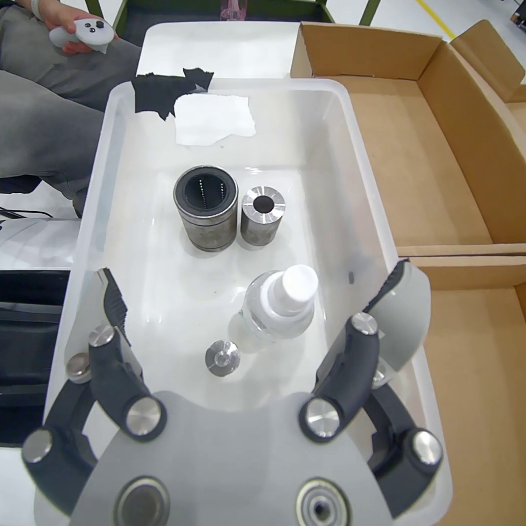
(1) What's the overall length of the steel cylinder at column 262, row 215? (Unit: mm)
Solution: Approx. 60 millimetres
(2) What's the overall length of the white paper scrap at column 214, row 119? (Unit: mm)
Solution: Approx. 73 millimetres
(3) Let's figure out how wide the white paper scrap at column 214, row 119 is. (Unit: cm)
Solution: Approx. 4.6 centimetres
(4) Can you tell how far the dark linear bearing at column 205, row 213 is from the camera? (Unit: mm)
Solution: Approx. 182 millimetres
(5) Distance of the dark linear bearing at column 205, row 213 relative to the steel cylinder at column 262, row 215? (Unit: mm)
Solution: Approx. 50 millimetres
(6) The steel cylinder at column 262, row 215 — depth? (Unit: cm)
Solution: Approx. 20.4 centimetres
